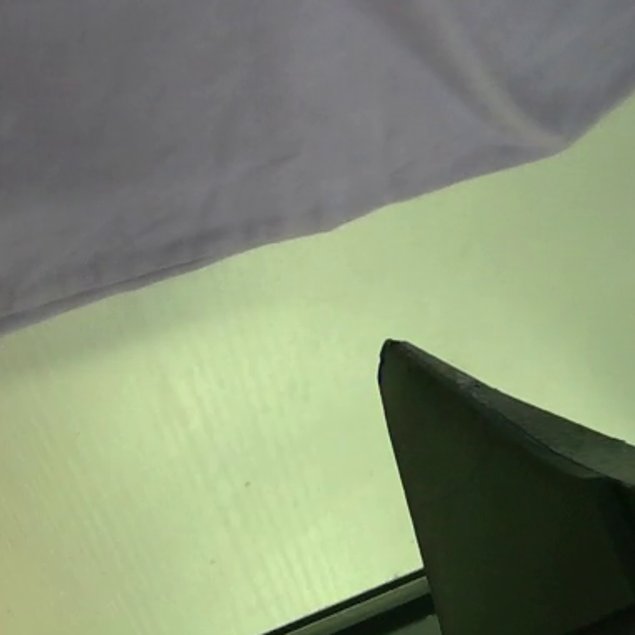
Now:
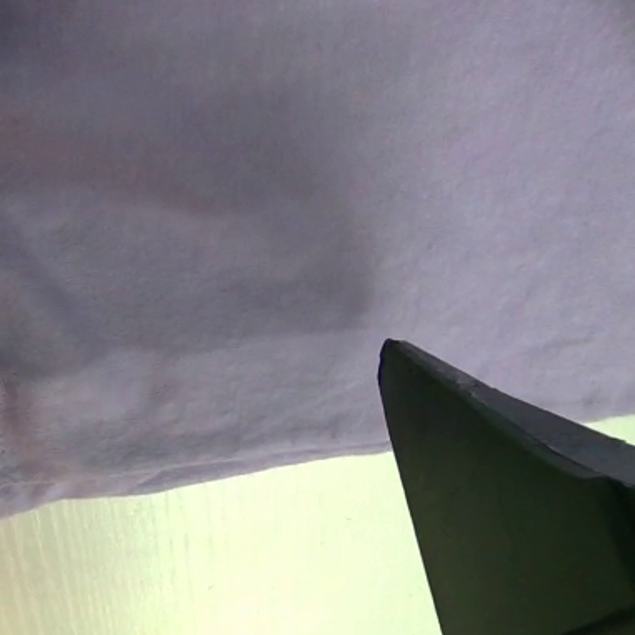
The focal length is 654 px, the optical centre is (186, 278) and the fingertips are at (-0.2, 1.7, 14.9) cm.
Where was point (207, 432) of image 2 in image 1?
out of view
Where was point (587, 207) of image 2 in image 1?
[254, 32]
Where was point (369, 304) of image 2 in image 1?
[85, 148]
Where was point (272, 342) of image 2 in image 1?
[11, 198]
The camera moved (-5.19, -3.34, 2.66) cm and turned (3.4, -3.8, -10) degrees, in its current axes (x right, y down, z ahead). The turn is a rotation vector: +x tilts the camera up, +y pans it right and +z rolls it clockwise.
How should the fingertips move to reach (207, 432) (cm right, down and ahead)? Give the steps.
Same point in image 1: out of view, so can't triangulate
Depth ≈ 16.5 cm
Right of the camera = (x - centre x) * depth / focal length = (207 - 186) * 16.5 / 654 = 0.5 cm
Down from the camera = (y - centre y) * depth / focal length = (432 - 278) * 16.5 / 654 = 3.9 cm
From the fingertips = (right, down, depth) - fingertips = (0.5, 3.9, 16.5) - (-0.2, 1.7, 14.9) = (0.7, 2.2, 1.6) cm
Would closing now pinch that exact spot? no
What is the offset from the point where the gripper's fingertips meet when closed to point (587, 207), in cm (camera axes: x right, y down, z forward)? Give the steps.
Same point in image 1: (254, 32)
Lens distortion: small
With the camera's turn undone = (254, 32) rotated by (-3.4, 3.8, 10) degrees = (334, 92)
Disparity in x = 334 - 587 = -253 px
Pixels from centre = 334 - 186 = 148 px
Depth = (focal length * move right - pixels from centre * move ahead) / disparity = (654 * (-5.19) - 148 * 2.66) / (-253) = (-3394.26 - 393.68) / (-253) = -3787.94 / (-253) = 15.0 cm
Right of the camera ≈ 9.4 cm
Down from the camera ≈ -1.6 cm
From the fingertips = (right, down, depth) - fingertips = (9.4, -1.6, 15.0) - (-0.2, 1.7, 14.9) = (9.6, -3.3, 0.1) cm
Would closing now pinch that exact spot? no
